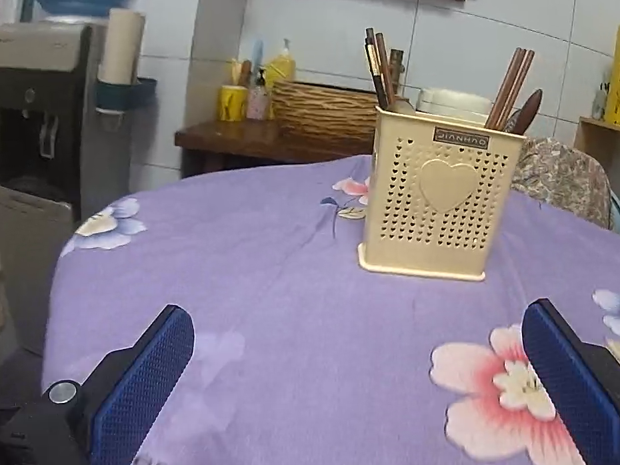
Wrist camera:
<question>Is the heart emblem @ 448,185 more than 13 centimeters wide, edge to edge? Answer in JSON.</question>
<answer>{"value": false}</answer>
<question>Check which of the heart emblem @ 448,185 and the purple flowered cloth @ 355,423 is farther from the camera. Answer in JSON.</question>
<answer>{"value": "heart emblem"}</answer>
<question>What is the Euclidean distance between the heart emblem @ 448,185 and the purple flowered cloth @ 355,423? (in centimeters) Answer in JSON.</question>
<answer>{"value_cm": 23.1}</answer>
